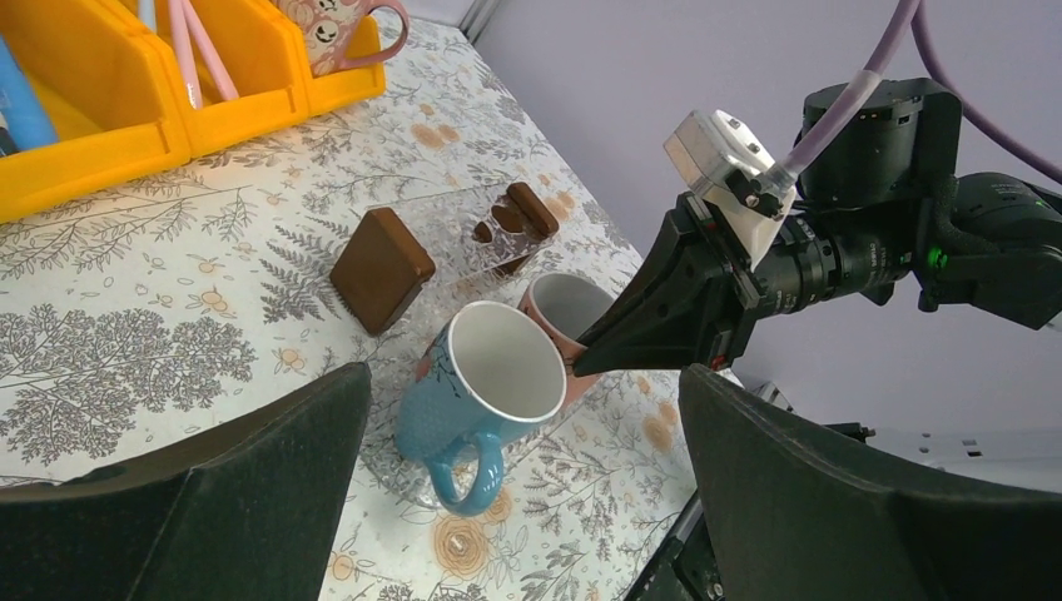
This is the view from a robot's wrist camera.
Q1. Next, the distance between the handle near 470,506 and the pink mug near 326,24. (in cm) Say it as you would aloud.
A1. forty centimetres

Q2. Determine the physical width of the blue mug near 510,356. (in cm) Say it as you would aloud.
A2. seven centimetres

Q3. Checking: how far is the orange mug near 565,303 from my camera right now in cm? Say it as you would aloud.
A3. forty-two centimetres

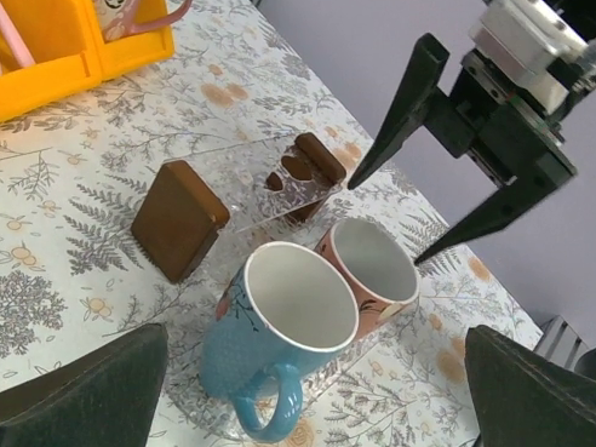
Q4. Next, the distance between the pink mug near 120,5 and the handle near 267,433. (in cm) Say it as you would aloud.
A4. forty-one centimetres

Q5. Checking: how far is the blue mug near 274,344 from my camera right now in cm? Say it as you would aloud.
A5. thirty centimetres

